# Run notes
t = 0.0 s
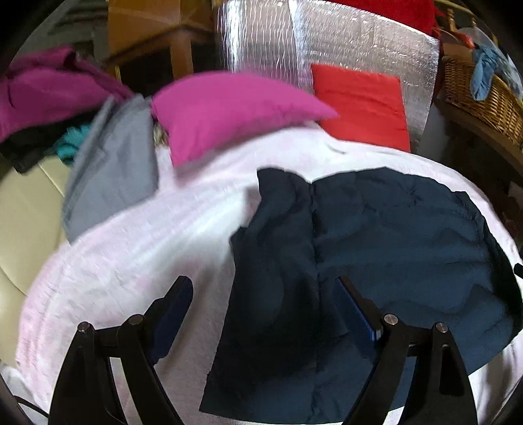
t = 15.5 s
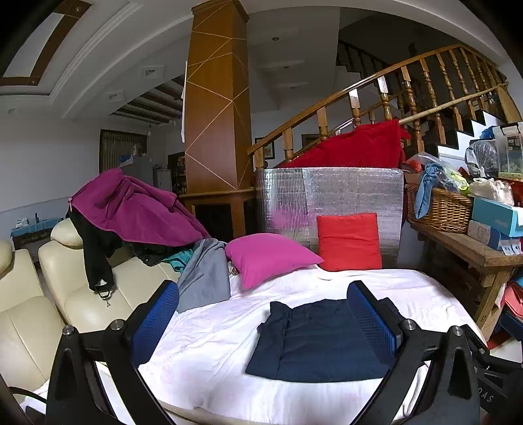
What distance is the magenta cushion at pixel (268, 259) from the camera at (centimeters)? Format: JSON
{"estimate_cm": 89.9}

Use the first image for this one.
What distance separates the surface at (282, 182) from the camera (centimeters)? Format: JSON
{"estimate_cm": 26.0}

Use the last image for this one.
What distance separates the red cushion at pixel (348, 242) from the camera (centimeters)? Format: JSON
{"estimate_cm": 116.3}

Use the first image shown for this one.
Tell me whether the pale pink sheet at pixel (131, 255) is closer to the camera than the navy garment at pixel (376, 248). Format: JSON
{"estimate": false}

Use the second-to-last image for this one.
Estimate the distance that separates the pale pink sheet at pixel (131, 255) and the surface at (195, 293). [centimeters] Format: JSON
{"estimate_cm": 14.7}

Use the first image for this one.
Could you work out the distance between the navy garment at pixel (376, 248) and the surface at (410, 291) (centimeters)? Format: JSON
{"estimate_cm": 5.7}

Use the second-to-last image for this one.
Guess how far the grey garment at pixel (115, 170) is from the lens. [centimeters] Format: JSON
{"estimate_cm": 36.8}

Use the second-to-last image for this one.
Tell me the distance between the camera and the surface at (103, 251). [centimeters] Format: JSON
{"estimate_cm": 28.5}

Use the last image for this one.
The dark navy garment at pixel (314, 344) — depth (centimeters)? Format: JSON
{"estimate_cm": 47.4}

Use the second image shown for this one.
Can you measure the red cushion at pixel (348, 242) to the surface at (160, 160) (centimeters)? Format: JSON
{"estimate_cm": 501.1}

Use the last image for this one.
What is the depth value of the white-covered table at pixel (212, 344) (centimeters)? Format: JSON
{"estimate_cm": 57.0}

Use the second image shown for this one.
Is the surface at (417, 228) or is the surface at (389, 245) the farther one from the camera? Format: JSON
{"estimate": "surface at (389, 245)"}

